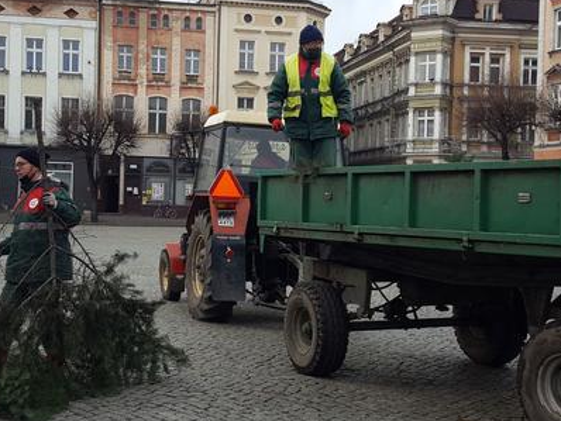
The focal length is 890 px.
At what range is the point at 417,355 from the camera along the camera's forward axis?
28.0 feet

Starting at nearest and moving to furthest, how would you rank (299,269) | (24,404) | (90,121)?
(24,404) → (299,269) → (90,121)

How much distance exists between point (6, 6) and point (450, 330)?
43401 mm

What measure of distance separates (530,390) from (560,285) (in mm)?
652

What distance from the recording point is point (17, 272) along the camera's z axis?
6.51 metres

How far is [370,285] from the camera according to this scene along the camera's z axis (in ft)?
23.0

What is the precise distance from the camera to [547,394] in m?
5.21

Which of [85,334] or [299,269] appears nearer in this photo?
[85,334]

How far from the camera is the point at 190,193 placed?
434 inches

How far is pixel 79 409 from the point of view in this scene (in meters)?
6.12

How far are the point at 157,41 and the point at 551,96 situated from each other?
25.0m

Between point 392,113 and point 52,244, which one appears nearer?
point 52,244

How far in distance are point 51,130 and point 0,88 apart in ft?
12.8

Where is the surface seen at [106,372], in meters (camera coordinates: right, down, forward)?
(-1.27, 1.18, 6.50)

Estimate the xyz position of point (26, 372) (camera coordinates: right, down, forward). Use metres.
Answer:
(-1.69, 1.08, 5.91)

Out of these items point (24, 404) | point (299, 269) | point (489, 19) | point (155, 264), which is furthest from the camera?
point (489, 19)

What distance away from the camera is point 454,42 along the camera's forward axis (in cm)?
5258

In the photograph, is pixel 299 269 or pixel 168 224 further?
pixel 168 224

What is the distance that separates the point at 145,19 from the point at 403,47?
52.9 ft

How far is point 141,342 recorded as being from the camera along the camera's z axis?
6761 mm

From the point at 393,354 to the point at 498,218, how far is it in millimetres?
3696

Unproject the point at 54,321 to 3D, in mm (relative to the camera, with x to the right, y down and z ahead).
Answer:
(-1579, 777, 6206)

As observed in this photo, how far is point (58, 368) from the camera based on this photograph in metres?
6.26
